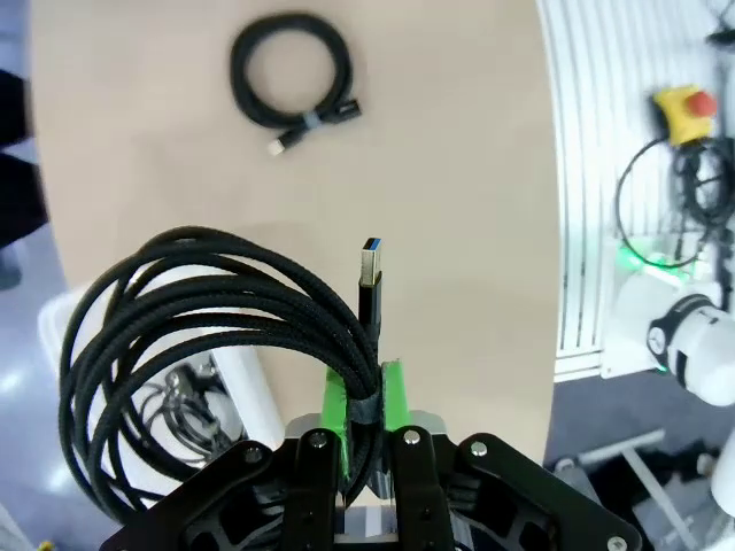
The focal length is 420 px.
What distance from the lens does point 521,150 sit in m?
0.387

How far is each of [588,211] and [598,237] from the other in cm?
4.4

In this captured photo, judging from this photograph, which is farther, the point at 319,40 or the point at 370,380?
the point at 319,40

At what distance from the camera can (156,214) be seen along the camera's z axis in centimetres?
41.5

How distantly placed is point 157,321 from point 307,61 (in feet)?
1.108

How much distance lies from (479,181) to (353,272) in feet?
0.522

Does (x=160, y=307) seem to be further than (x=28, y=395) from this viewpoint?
No

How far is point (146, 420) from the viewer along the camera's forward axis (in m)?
0.448

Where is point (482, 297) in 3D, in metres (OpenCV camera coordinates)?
(0.127, 0.015, 0.438)

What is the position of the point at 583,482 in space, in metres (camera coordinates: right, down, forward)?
(0.888, 0.808, 1.399)

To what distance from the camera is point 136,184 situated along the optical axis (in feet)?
1.324

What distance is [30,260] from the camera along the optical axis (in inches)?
54.30

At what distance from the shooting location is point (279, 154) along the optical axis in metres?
0.394

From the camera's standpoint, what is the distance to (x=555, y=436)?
1.538 meters

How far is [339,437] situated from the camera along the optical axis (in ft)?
0.367

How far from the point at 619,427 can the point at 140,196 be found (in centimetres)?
191.7

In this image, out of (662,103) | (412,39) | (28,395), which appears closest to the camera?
(412,39)
